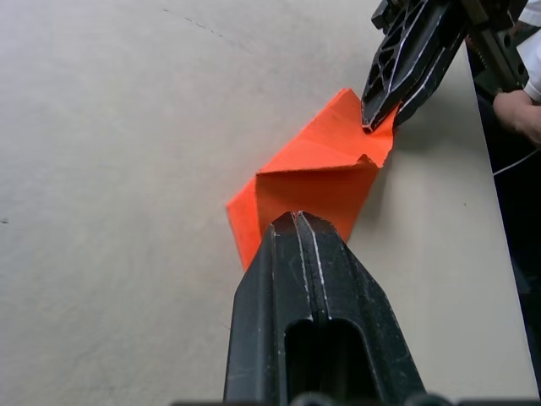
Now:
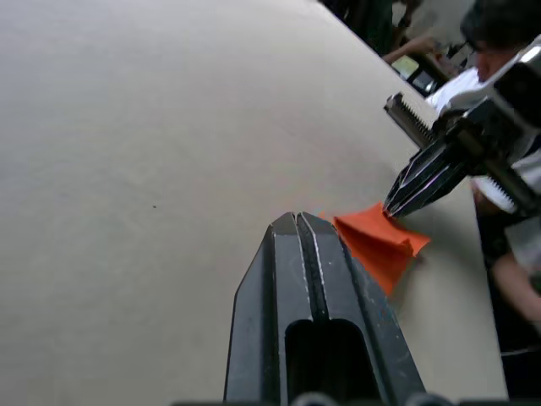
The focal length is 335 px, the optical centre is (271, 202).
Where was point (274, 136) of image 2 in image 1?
[175, 56]
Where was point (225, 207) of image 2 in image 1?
[114, 189]
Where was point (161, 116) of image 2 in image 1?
out of view
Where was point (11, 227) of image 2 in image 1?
out of view
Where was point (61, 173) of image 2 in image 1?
out of view
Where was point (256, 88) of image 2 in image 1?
out of view
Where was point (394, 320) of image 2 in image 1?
on the gripper
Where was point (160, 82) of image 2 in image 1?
out of view
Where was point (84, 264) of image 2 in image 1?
out of view
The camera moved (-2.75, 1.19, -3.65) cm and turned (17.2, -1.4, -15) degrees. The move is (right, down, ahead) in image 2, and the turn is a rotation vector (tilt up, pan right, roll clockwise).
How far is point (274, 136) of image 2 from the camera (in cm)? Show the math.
In image 1: (175, 56)
Lens distortion: small
Without the rotation = (175, 56) rotated by (-17.2, 1.4, 15) degrees = (216, 148)
Disparity in x = 216 - 274 = -58 px
Pixels from centre = 216 - 271 = -55 px
Depth = (focal length · move right - pixels from centre · move ahead) / disparity = (335 · (-2.75) - (-55) · (-3.65)) / (-58) = (-921.25 - 200.75) / (-58) = -1122 / (-58) = 19.3 cm
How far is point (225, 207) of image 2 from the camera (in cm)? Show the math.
In image 1: (114, 189)
Lens distortion: small
Without the rotation = (114, 189) rotated by (-17.2, 1.4, 15) degrees = (117, 250)
Disparity in x = 117 - 225 = -108 px
Pixels from centre = 117 - 271 = -154 px
Depth = (focal length · move right - pixels from centre · move ahead) / disparity = (335 · (-2.75) - (-154) · (-3.65)) / (-108) = (-921.25 - 562.1) / (-108) = -1483.35 / (-108) = 13.7 cm
